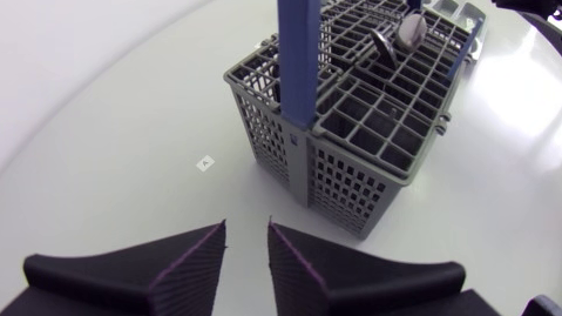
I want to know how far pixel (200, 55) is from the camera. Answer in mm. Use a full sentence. Judging by eye, pixel (200, 55) is 417 millimetres from the camera.
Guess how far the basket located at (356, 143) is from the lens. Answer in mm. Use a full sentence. The distance from the camera to the basket located at (356, 143) is 148 millimetres.
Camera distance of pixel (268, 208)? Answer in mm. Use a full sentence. Measured from the camera, pixel (268, 208) is 256 millimetres away.
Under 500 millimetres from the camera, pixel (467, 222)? yes
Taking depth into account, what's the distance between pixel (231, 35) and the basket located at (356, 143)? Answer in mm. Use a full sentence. A string stretched from pixel (231, 35) to the basket located at (356, 143) would measure 386 millimetres.
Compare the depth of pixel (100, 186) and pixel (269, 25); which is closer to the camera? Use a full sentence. Depth-wise, of pixel (100, 186) and pixel (269, 25), the nearer is pixel (100, 186).
